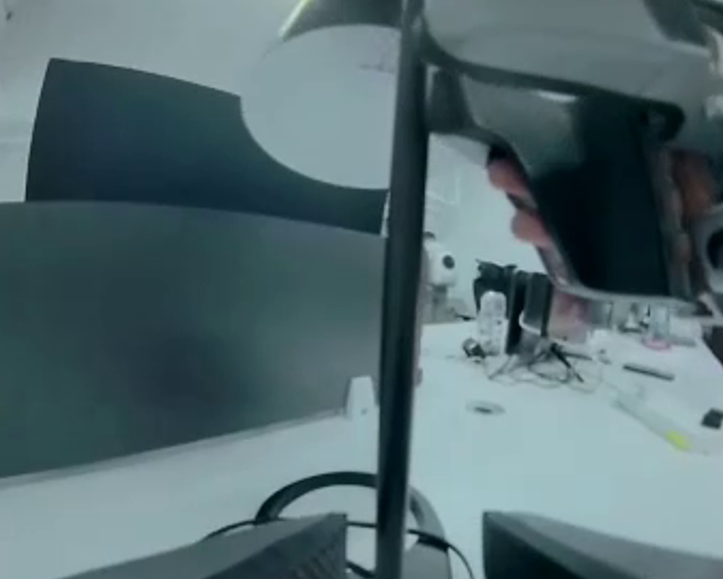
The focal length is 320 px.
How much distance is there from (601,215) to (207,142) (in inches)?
21.16

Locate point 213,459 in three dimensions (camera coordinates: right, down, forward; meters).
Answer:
(-0.167, 0.177, 0.309)

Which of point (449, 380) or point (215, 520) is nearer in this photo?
point (215, 520)

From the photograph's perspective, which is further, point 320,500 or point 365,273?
point 365,273

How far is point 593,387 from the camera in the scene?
1.973 ft

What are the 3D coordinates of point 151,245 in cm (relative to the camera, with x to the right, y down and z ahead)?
(-20.6, -5.0, 30.3)

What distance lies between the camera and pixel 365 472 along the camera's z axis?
29.5 centimetres

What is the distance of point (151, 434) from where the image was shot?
304mm

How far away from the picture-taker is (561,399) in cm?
52.5

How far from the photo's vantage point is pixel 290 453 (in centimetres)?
33.2

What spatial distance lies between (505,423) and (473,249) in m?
4.561

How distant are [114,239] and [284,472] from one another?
0.283 metres

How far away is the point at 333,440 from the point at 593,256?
1.140 feet

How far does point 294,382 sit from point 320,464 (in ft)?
0.391

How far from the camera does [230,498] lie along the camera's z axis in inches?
9.67

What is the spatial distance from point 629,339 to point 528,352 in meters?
1.171

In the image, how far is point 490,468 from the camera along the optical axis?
30.1 centimetres

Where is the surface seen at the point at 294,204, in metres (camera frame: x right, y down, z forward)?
(-0.120, -0.154, 0.597)

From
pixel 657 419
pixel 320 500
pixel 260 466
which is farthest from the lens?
pixel 657 419

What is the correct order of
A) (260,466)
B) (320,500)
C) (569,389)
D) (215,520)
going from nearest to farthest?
(215,520) < (320,500) < (260,466) < (569,389)

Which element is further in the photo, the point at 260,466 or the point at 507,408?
the point at 507,408

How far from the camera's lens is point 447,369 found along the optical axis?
71.0 centimetres

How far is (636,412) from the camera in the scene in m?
0.424
